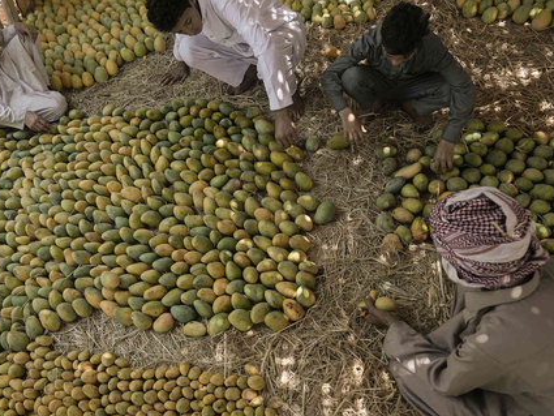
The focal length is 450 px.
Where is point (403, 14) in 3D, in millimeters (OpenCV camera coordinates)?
(600, -912, 2203)

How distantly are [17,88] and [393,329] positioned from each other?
3435 mm

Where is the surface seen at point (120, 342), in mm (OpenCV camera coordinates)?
(-880, 757, 2478)

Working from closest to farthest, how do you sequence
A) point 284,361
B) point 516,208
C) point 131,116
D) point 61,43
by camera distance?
point 516,208 → point 284,361 → point 131,116 → point 61,43

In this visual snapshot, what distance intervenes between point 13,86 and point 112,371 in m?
2.61

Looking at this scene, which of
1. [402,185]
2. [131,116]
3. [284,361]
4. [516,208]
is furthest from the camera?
[131,116]

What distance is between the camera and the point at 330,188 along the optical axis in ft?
9.49

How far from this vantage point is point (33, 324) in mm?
2484

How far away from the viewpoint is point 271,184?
277 centimetres

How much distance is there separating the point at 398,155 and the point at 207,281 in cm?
148

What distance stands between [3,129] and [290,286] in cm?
277

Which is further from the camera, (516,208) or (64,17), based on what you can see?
(64,17)

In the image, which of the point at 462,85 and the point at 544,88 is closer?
the point at 462,85

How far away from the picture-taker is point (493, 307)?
1578 mm

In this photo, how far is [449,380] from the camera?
5.63 ft

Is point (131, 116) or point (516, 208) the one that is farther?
point (131, 116)

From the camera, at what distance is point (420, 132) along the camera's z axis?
3041 mm

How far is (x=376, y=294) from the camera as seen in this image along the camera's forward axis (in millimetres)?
2403

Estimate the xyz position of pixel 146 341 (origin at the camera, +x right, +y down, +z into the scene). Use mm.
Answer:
(-723, 739, 2445)

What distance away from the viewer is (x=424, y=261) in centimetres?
250

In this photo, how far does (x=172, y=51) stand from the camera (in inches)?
159

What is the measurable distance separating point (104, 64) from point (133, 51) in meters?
0.28

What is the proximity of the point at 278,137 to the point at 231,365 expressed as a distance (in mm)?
1502
